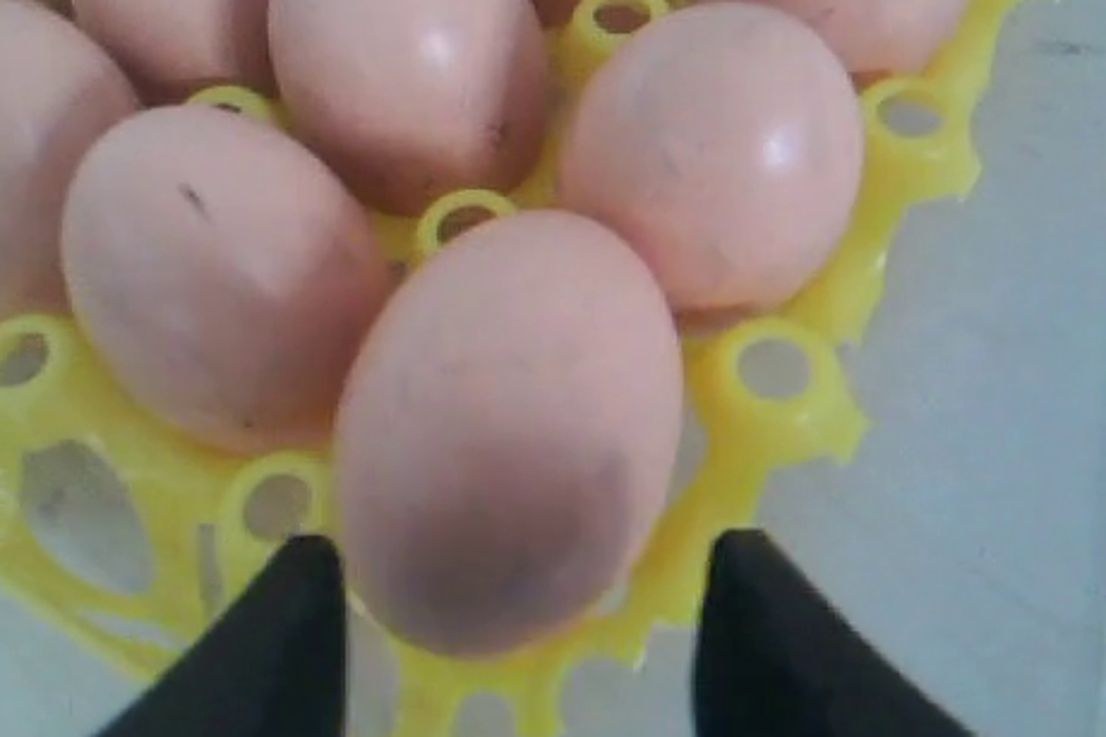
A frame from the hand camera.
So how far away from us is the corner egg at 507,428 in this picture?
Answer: 0.123 m.
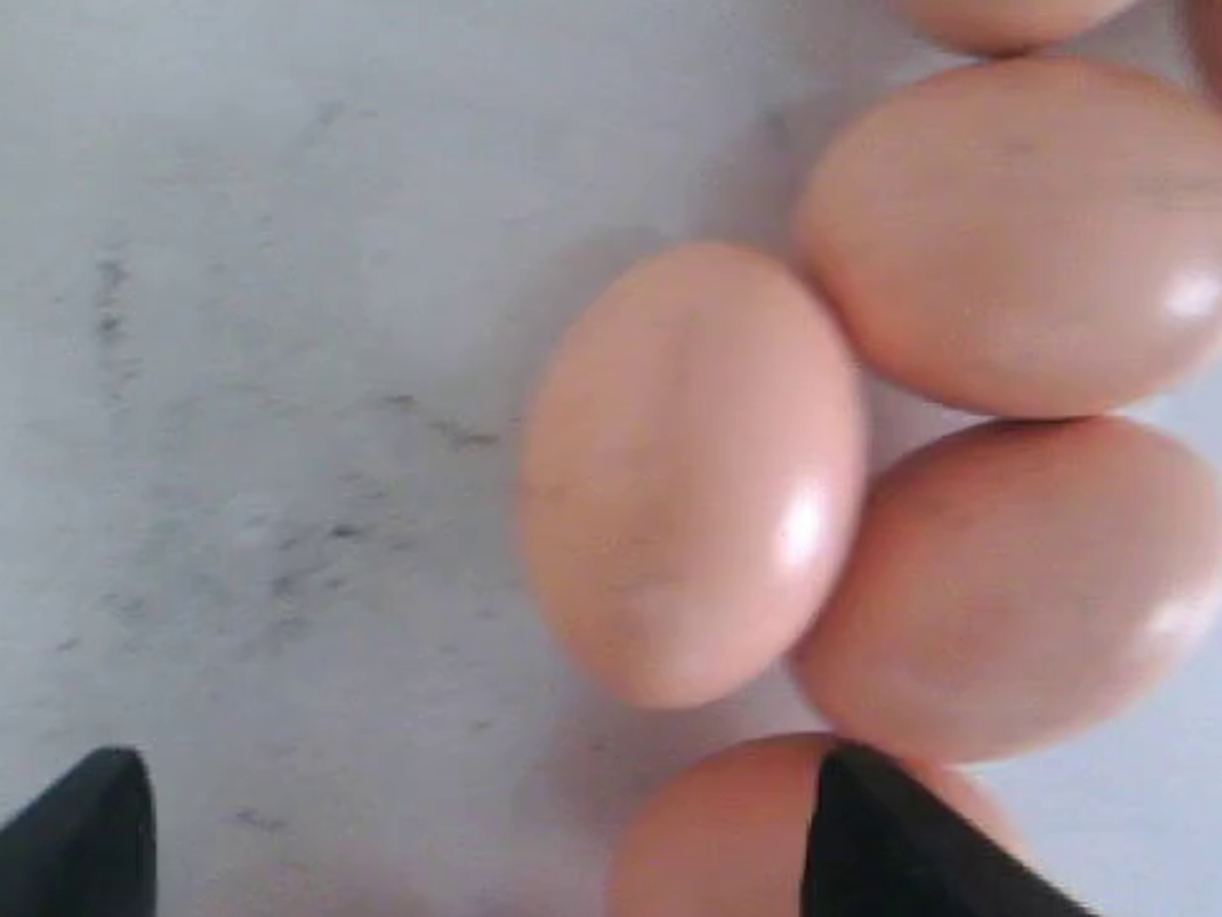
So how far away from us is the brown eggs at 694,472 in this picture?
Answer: 0.135 m.
